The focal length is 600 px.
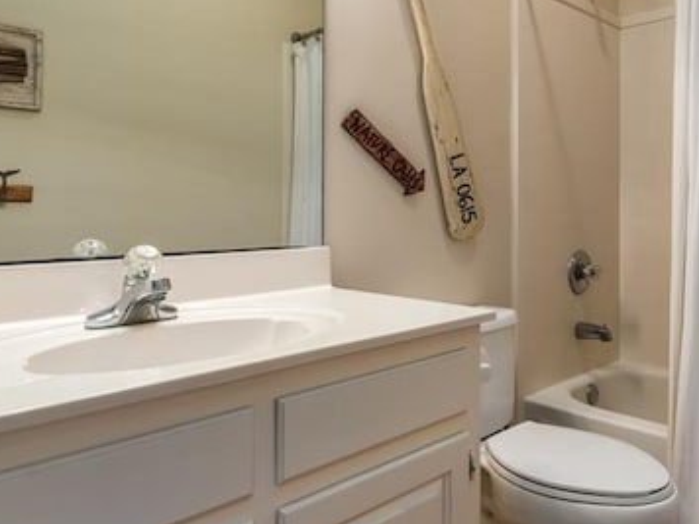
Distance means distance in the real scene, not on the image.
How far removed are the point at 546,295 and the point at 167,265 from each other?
1281mm

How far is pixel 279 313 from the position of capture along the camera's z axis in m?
1.13

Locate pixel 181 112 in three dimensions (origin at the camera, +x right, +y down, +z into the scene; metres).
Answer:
(-0.32, -0.30, 1.24)

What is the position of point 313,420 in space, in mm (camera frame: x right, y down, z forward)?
(-39, 197, 792)

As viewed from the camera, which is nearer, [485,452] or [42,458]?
[42,458]

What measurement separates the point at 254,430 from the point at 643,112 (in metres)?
2.07

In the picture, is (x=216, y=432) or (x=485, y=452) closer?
(x=216, y=432)

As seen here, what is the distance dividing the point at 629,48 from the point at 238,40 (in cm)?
168

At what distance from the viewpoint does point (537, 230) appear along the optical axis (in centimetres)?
192

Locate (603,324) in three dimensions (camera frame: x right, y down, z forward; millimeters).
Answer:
(996, 249, 2235)

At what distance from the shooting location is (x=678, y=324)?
5.18 feet

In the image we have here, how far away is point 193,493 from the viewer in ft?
2.32

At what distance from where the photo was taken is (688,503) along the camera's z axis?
61.6 inches

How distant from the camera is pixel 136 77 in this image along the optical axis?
118 cm

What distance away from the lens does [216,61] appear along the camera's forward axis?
1.27 m

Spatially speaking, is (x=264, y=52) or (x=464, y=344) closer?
(x=464, y=344)

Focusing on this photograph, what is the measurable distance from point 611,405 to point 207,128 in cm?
176

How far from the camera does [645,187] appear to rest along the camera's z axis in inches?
86.6

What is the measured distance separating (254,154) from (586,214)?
1348 millimetres

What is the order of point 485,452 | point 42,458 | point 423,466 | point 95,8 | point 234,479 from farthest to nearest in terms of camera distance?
1. point 485,452
2. point 95,8
3. point 423,466
4. point 234,479
5. point 42,458

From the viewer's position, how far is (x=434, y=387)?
93 cm

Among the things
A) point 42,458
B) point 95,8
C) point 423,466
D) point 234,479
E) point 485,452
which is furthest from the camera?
point 485,452

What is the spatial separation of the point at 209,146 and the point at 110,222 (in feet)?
0.81
